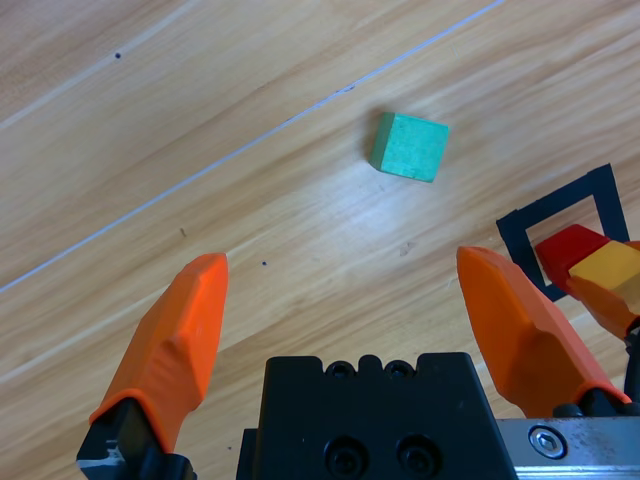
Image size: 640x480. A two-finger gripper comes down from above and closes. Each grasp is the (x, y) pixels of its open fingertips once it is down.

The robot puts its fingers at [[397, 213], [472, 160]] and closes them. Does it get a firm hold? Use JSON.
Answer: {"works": false, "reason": "slips"}

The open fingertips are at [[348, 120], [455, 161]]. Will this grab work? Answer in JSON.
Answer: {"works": true}

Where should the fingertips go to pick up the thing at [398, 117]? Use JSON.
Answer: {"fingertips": [[385, 194], [423, 92]]}

